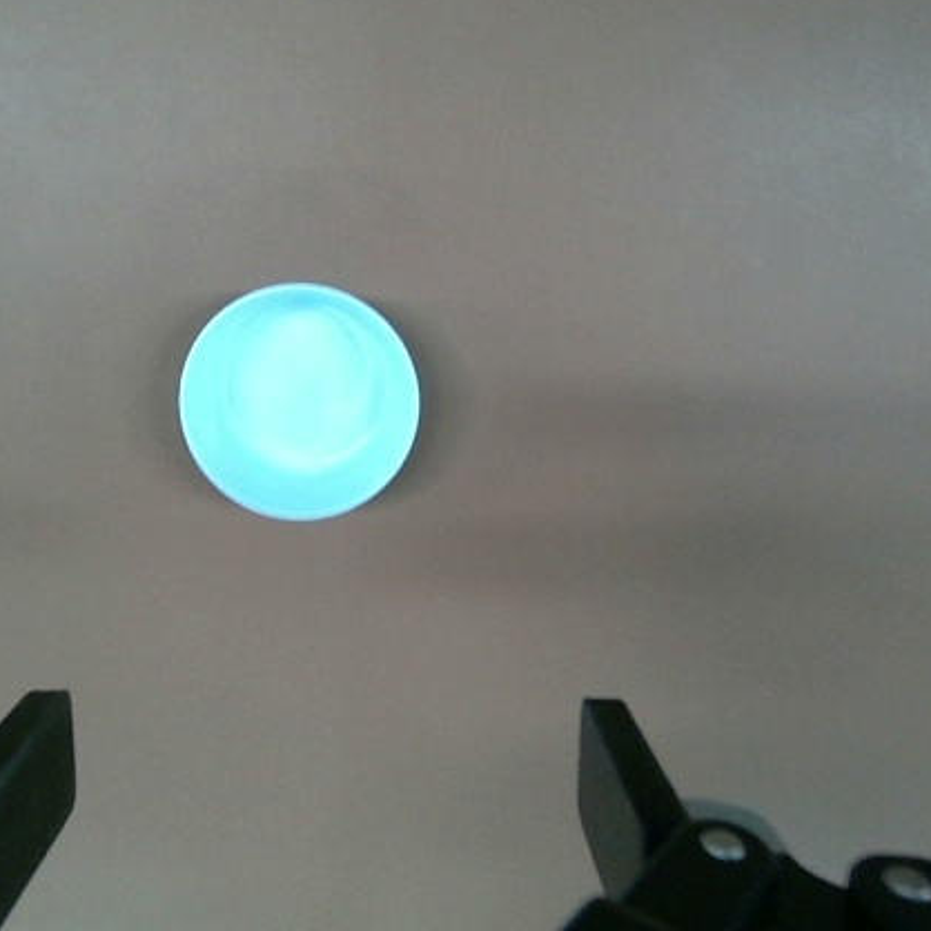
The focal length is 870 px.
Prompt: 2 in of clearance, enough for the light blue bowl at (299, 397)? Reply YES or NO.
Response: NO

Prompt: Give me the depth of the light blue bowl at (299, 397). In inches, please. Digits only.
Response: 18.6

